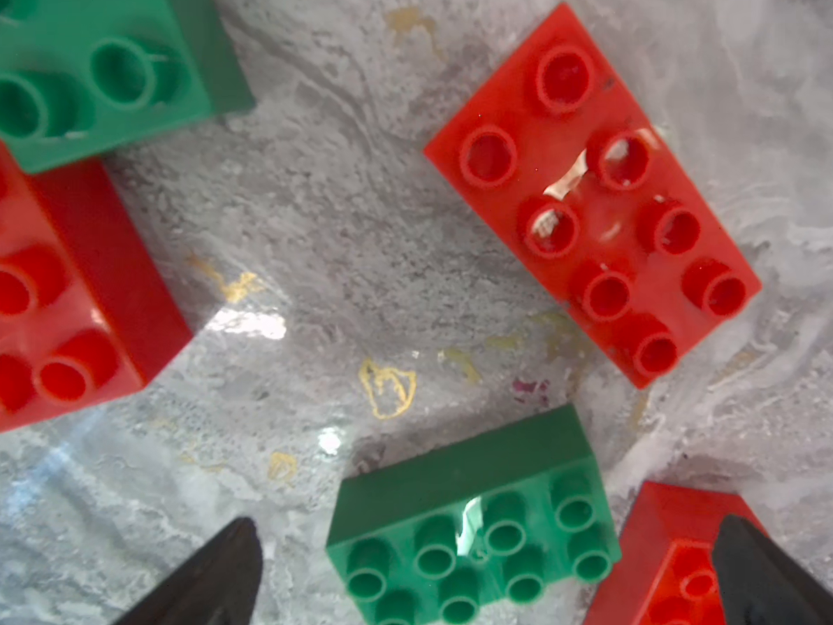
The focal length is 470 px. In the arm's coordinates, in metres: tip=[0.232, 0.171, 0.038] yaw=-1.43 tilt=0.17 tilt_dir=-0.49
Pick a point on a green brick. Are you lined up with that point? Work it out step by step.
Green brick: at (466, 549)
Spot straight below the gripper: (481, 501)
Offset right in the image ≈ -0.004 m
Offset up in the image ≈ -0.013 m
Image right, in the arm's axes = (cos(yaw), sin(yaw)) = (cos(-1.43), sin(-1.43)) = (0.140, -0.990)
Image up, in the arm's axes = (-sin(yaw), cos(yaw)) = (0.990, 0.140)
Move = offset right × image right + offset up × image up = -0.004 × (0.140, -0.990) + (-0.013) × (0.990, 0.140) = (-0.013, 0.002) m
New position = tip + move = (0.232, 0.171) + (-0.013, 0.002) = (0.219, 0.173) m
Distance to move = √((-0.013)² + 0.002²) = 0.013 m
Lined up (within 0.02 m)? 0.013 < 0.02, so yes
